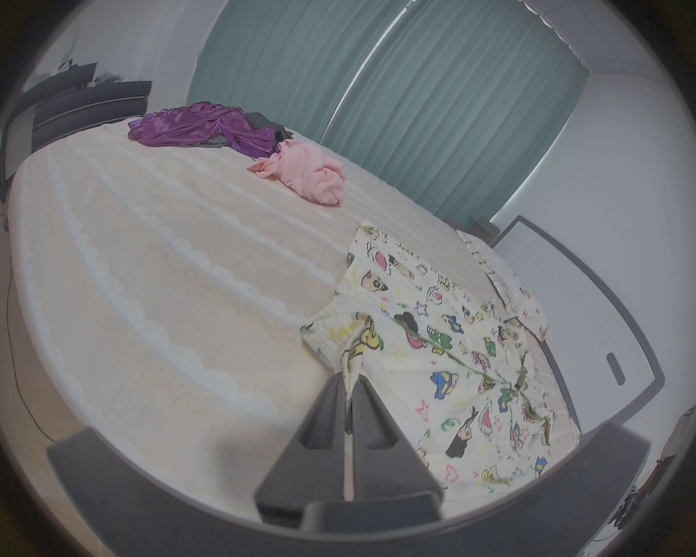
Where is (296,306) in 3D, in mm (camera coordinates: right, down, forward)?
(-47, 27, 174)

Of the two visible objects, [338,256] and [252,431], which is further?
[338,256]

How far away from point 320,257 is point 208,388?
191 millimetres

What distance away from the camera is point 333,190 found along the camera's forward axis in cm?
36.5

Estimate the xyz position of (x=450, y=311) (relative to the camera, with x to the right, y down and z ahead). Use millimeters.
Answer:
(194, 62, 323)

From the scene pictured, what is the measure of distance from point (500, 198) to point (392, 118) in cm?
117.3

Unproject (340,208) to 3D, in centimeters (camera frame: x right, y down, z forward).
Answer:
(-1.4, -15.5, 40.3)

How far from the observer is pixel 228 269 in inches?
6.36

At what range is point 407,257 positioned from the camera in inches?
15.09

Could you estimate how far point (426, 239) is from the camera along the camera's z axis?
60.9cm

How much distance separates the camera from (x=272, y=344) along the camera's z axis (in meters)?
0.137

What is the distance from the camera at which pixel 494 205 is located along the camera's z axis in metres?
1.387

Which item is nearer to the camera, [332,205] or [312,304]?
[312,304]

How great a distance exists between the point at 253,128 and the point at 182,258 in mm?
493

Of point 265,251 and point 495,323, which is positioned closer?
point 265,251

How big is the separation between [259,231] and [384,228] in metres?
0.317

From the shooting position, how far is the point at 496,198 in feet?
4.433

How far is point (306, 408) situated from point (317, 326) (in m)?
0.061

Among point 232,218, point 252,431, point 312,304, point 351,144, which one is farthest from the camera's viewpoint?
point 351,144

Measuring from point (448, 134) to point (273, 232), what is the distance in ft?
5.432

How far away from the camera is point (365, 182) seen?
31.10 inches

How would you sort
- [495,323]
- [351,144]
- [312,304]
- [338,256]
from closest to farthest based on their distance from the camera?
[312,304] → [338,256] → [495,323] → [351,144]

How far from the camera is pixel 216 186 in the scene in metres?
0.243
